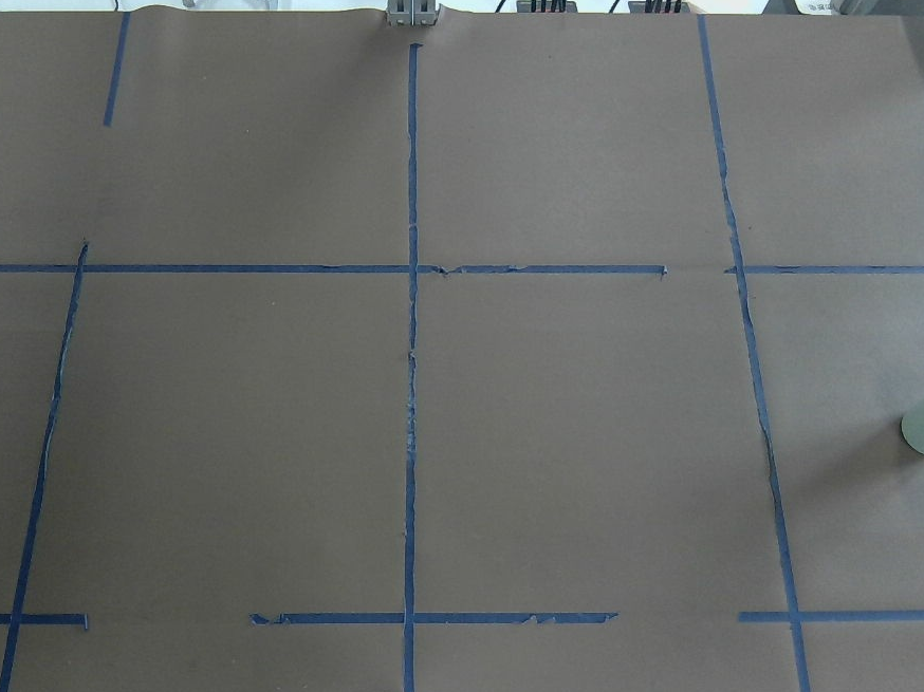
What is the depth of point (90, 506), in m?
0.792
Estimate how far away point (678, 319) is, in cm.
88.1
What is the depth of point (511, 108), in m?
0.982
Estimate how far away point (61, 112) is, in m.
0.975
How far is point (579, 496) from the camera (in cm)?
79.9
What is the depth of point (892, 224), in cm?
93.0
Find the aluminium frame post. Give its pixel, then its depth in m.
(410, 1), 0.991 m
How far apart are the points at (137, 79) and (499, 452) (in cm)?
68.5
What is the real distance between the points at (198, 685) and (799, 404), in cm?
71.2
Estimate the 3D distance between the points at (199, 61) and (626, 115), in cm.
58.3
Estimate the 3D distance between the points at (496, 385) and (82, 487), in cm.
46.7
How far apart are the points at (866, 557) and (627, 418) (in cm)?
28.6
